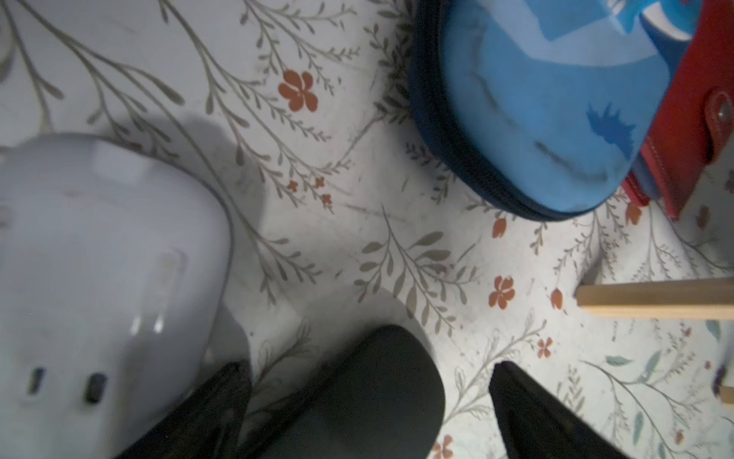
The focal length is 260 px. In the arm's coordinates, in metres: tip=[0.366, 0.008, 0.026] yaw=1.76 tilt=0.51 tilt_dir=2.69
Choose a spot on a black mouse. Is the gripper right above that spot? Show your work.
Black mouse: at (358, 396)
Where the gripper would land: (355, 352)
Offset right in the image: about -0.005 m
Offset up in the image: about -0.004 m
Image right, in the arm's axes = (cos(yaw), sin(yaw)) = (cos(1.76), sin(1.76)) = (-0.188, 0.982)
Image up, in the arm's axes = (-sin(yaw), cos(yaw)) = (-0.982, -0.188)
Move = offset right * image right + offset up * image up = -0.005 * (-0.188, 0.982) + (-0.004) * (-0.982, -0.188) = (0.005, -0.004) m
Goal = tip + move = (0.366, 0.008) + (0.005, -0.004) = (0.371, 0.004) m
Length of the move = sqrt(0.005^2 + (-0.004)^2) = 0.006 m
Lined up (within 0.02 m)? 0.006 < 0.02, so yes
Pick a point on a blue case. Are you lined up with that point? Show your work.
Blue case: at (556, 99)
Where the gripper would land: (355, 352)
Offset right in the image: about 0.062 m
Offset up in the image: about 0.093 m
Image right, in the arm's axes = (cos(yaw), sin(yaw)) = (cos(1.76), sin(1.76)) = (-0.188, 0.982)
Image up, in the arm's axes = (-sin(yaw), cos(yaw)) = (-0.982, -0.188)
Move = offset right * image right + offset up * image up = 0.062 * (-0.188, 0.982) + 0.093 * (-0.982, -0.188) = (-0.103, 0.043) m
Goal = tip + move = (0.366, 0.008) + (-0.103, 0.043) = (0.263, 0.051) m
Length of the move = sqrt((-0.103)^2 + 0.043^2) = 0.112 m
Lined up (within 0.02 m)? 0.112 >= 0.02, so no
